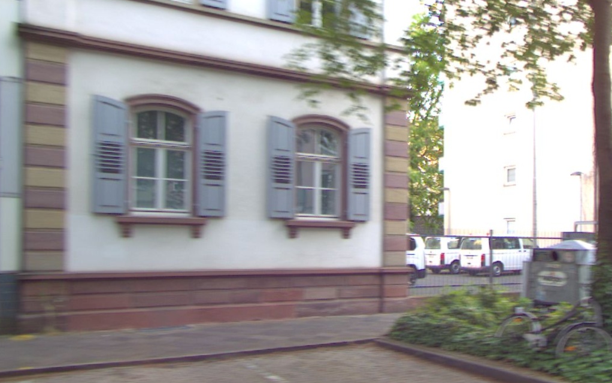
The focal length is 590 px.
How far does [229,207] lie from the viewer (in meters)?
10.7

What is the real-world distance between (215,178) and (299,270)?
2293 millimetres

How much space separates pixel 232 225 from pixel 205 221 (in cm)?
50

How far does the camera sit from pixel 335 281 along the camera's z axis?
1155 cm

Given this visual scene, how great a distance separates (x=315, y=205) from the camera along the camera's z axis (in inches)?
479

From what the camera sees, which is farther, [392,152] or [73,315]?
[392,152]

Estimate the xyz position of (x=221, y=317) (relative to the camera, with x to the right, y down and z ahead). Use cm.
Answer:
(-148, 215, 1039)

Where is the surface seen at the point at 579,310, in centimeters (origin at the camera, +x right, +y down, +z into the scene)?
(353, 146, 733)

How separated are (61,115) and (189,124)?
202 centimetres

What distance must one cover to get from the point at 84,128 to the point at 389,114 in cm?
588

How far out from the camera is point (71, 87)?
967 cm

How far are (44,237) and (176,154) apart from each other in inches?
110

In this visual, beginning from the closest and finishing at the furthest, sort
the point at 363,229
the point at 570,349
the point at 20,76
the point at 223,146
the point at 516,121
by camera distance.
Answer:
the point at 570,349 → the point at 20,76 → the point at 223,146 → the point at 363,229 → the point at 516,121

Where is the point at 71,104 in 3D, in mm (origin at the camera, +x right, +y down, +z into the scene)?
(-3667, -1294, 9645)

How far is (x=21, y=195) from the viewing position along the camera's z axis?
30.0ft

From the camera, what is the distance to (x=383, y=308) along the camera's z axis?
1190 cm

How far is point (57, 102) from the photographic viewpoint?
9.50 meters

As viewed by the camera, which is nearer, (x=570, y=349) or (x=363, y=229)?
(x=570, y=349)

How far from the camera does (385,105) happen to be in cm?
995

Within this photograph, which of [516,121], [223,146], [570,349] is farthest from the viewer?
[516,121]

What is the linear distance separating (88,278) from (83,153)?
1.91 metres

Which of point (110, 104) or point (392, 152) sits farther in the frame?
point (392, 152)

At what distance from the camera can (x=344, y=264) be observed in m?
11.6
